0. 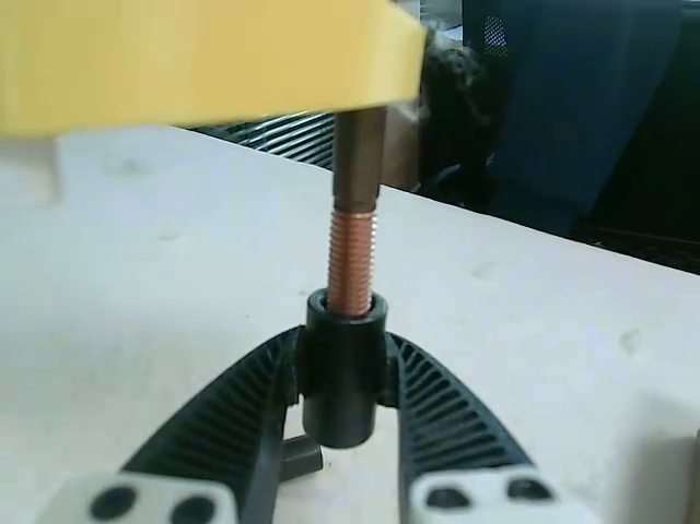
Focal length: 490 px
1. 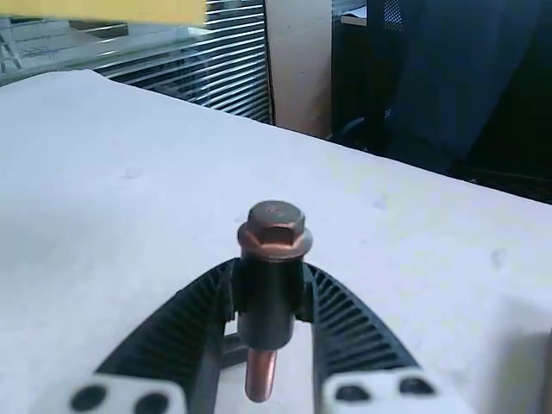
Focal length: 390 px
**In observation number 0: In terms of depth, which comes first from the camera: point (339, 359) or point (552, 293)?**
The nearer one is point (339, 359).

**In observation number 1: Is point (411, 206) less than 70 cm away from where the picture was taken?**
Yes.

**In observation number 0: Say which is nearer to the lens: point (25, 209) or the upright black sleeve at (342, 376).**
Closer: the upright black sleeve at (342, 376)

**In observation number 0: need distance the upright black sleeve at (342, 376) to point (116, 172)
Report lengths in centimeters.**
approx 49.2 cm

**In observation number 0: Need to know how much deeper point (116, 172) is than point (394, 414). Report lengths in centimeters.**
Around 25.7 cm deeper.

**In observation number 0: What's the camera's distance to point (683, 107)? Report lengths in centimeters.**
I'd say 44.3 cm.

